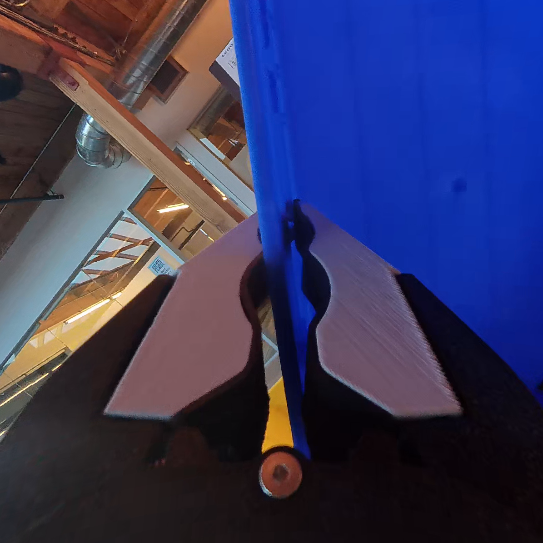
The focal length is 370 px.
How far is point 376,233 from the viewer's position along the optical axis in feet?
0.66

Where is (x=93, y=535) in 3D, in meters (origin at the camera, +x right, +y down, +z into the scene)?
(-0.022, 0.033, 0.050)

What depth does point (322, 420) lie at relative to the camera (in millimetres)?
80

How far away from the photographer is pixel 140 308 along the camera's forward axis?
0.09 meters

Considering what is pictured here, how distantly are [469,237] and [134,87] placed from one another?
11.133 ft

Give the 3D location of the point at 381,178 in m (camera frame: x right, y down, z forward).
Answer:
(0.061, -0.052, 0.192)

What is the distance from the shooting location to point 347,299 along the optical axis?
0.09m

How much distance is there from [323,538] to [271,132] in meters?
0.09

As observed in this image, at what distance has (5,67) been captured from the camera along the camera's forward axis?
7.766 feet

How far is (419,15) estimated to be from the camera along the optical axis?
170 millimetres

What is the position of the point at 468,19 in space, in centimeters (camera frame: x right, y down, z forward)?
(10.1, -12.9, 17.0)

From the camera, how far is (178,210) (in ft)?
15.96

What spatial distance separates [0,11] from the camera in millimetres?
2182

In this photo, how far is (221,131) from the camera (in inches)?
160.50
